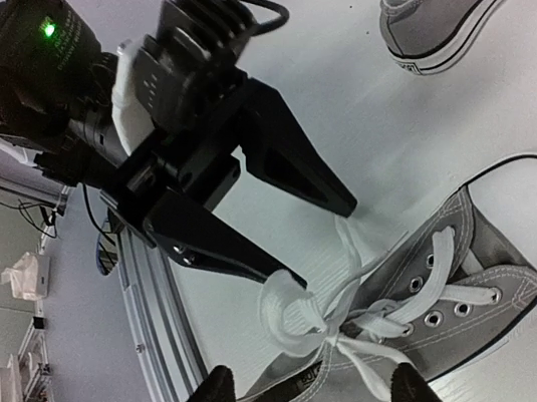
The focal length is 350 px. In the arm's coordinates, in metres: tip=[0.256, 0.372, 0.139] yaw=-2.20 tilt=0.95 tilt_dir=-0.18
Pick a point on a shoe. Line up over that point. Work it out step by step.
Shoe: pixel (440, 302)
Spot straight below the gripper: (410, 353)
Error right in the image ≈ 0.018 m
Error up in the image ≈ 0.026 m
Image right, in the arm's axes = (cos(yaw), sin(yaw)) = (cos(-2.20), sin(-2.20)) = (-0.589, -0.808)
Image up, in the arm's axes = (-sin(yaw), cos(yaw)) = (0.808, -0.589)
Move = error right × image right + error up × image up = 0.018 × (-0.589, -0.808) + 0.026 × (0.808, -0.589) = (0.010, -0.030) m
Target = tip + move = (0.256, 0.372) + (0.010, -0.030) = (0.266, 0.342) m
Distance to move = √(0.010² + (-0.030)²) = 0.032 m
Lined up already (within 0.02 m)? 0.032 ≥ 0.02, so no
